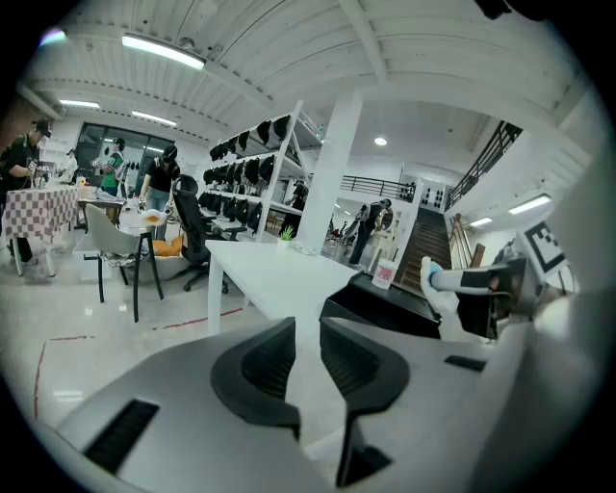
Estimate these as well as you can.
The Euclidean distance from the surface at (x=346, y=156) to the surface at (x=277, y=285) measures 1603 millimeters.
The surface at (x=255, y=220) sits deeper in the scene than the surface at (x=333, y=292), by 705 millimeters.
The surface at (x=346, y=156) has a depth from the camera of 1434 millimeters.
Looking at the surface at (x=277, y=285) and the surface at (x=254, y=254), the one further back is the surface at (x=254, y=254).
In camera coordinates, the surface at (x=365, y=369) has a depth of 66 millimeters.
